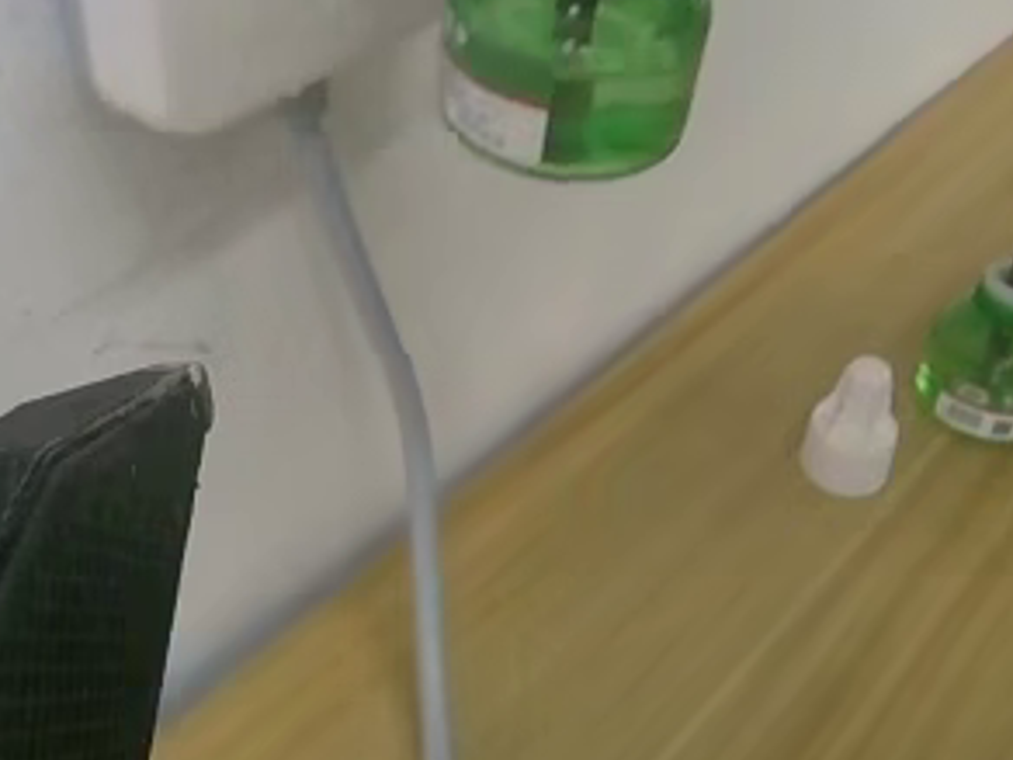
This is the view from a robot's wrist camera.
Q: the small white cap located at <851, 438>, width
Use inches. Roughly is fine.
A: About 1 in, judging by the image.
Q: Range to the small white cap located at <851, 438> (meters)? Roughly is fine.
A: Close to 0.38 m.
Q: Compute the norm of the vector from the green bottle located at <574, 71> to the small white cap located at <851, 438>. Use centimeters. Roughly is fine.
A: Close to 21 cm.
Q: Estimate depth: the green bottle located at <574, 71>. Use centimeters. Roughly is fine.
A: Approximately 19 cm.
